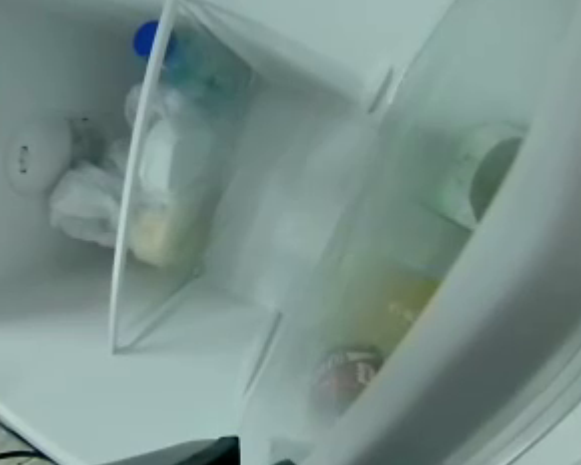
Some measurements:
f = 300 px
Operator: Is the spot at pixel (221, 35) nearer the camera than the spot at pixel (163, 257), or is it the reverse?
Robot: Should be the spot at pixel (221, 35).
Operator: Which is farther from the spot the photo was taken from, the spot at pixel (247, 73) or the spot at pixel (137, 441)?
Robot: The spot at pixel (247, 73) is deeper.
Operator: Estimate depth: the spot at pixel (63, 247). Use millimeters.
Robot: Approximately 436 mm.
Operator: Which is closer: the spot at pixel (263, 165), the spot at pixel (219, 343)?
Robot: The spot at pixel (219, 343) is nearer.
Operator: From the spot at pixel (247, 73), how far is the spot at pixel (221, 35), in millimeters?
Robot: ~139 mm
Operator: If I drew a straight line from the spot at pixel (263, 165) to the spot at pixel (219, 343), how long would it be, in millimeters?
Robot: Estimated: 310 mm.
Operator: Measure the straight-line distance from the spot at pixel (137, 441) to the spot at pixel (163, 257). Use millimeters.
Robot: Straight line: 256 mm.
